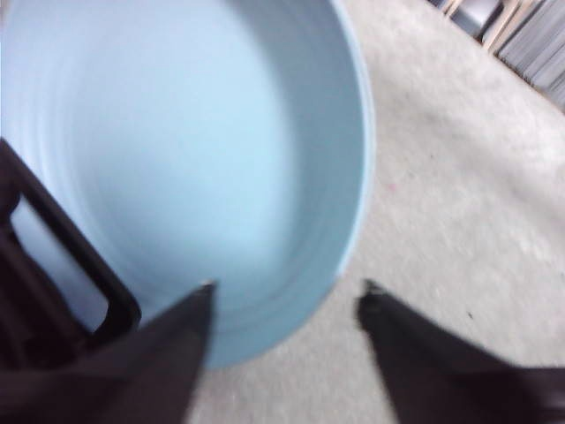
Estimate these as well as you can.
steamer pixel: Not visible
